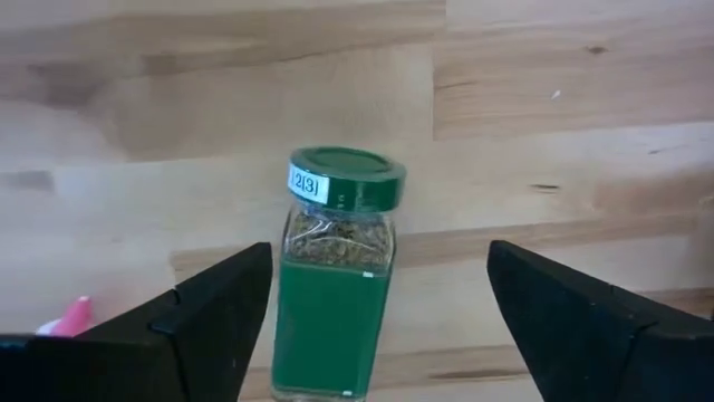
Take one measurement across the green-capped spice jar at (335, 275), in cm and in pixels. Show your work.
Real size ≈ 4.1 cm
Opposite edges: (279, 271), (389, 280)
Apparent size = sqrt((389 - 279)^2 + (280 - 271)^2) = 110 px
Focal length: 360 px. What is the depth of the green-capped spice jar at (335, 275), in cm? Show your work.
Distance from the camera = focal length * real size / apparent size = 360 * 4.1 / 110 = 13.4 cm
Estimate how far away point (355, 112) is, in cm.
15.8
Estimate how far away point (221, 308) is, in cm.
7.4
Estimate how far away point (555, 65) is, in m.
0.15
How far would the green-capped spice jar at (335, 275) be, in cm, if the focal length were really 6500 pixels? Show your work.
Distance from the camera = focal length * real size / apparent size = 6500 * 4.1 / 110 = 242.3 cm
